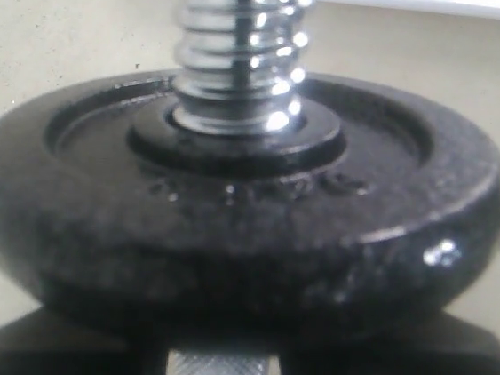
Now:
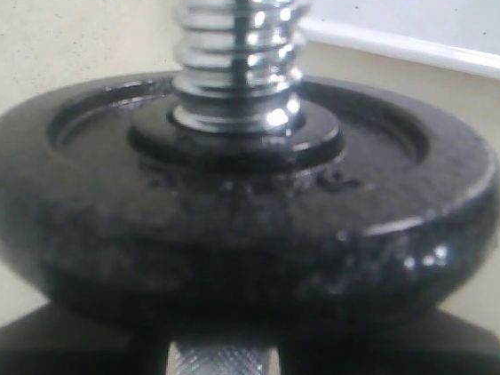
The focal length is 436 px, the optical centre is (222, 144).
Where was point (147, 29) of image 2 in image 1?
[110, 3]
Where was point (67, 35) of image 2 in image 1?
[28, 18]
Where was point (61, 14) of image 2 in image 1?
out of view
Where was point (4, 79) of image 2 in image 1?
out of view
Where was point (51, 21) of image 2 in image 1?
[10, 6]
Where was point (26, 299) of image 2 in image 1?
[18, 290]
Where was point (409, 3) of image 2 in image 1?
out of view
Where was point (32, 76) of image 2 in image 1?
out of view
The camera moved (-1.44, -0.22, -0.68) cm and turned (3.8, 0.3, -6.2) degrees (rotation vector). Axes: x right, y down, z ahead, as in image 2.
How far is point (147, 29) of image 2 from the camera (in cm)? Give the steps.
Match in image 1: (110, 3)
Lens distortion: small
Corrected for the turn = (110, 3) rotated by (-3.8, -0.3, 6.2) degrees = (124, 23)
Disparity in x = 124 - 147 = -23 px
Pixels from centre = 124 - 222 = -98 px
Depth = (focal length * move right - pixels from centre * move ahead) / disparity = (436 * (-1.44) - (-98) * (-0.68)) / (-23) = (-627.84 - 66.64) / (-23) = -694.48 / (-23) = 30.2 cm
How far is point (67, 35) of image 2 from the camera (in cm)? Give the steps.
Match in image 1: (28, 18)
Lens distortion: small
Corrected for the turn = (28, 18) rotated by (-3.8, -0.3, 6.2) degrees = (42, 29)
Disparity in x = 42 - 67 = -25 px
Pixels from centre = 42 - 222 = -180 px
Depth = (focal length * move right - pixels from centre * move ahead) / disparity = (436 * (-1.44) - (-180) * (-0.68)) / (-25) = (-627.84 - 122.4) / (-25) = -750.24 / (-25) = 30.0 cm
